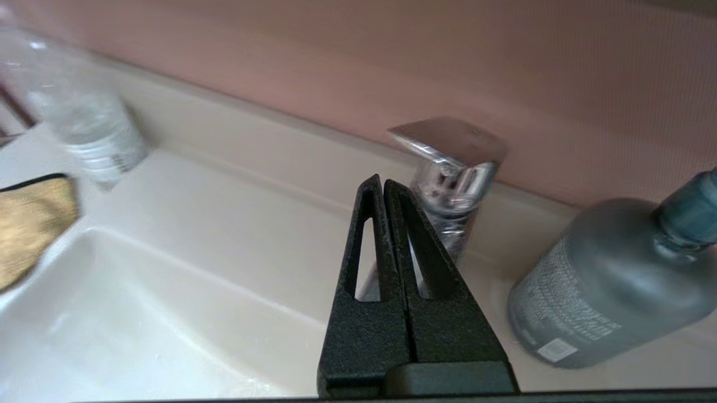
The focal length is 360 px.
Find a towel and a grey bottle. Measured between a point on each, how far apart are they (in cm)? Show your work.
Towel: pixel (38, 203), depth ≈ 38.4 cm
Grey bottle: pixel (618, 287), depth ≈ 18.2 cm
Gap across the image ≈ 48.0 cm
Depth gap = 38.4 − 18.2 = 20.2 cm
Distance = √(gap across the image² + depth gap²) = √(48.0² + 20.2²) = 52.1 cm
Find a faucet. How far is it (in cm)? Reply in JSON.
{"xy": [456, 195], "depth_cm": 18.6}
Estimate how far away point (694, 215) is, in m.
0.16
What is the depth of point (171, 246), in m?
0.32
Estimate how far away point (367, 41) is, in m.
0.25
